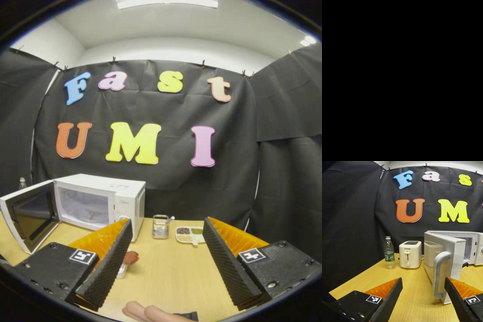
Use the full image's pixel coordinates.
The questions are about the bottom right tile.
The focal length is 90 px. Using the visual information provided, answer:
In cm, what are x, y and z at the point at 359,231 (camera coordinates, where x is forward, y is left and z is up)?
(74.4, 40.3, 9.9)

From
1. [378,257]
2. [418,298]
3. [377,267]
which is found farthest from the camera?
[378,257]

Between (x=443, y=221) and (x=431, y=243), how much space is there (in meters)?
0.576

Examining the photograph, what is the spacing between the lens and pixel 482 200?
1.926 feet

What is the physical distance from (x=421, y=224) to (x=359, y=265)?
0.749 meters

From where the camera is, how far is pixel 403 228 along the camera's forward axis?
2.810 feet

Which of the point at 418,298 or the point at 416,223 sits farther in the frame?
the point at 416,223

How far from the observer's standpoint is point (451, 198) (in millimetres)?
728

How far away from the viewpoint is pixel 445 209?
759 millimetres

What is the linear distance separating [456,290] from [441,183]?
3.657ft

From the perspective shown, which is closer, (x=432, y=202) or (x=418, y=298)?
(x=418, y=298)

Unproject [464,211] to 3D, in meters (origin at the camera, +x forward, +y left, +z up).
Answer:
(0.698, -0.628, 0.366)

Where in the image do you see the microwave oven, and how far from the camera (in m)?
(471, 246), 0.394 m

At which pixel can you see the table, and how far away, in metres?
(417, 305), 0.204 metres

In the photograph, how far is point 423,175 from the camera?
0.766m

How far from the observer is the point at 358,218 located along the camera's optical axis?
0.713m

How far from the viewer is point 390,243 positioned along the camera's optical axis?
49.5cm

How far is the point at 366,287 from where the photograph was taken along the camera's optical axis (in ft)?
1.001

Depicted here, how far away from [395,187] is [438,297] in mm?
1134
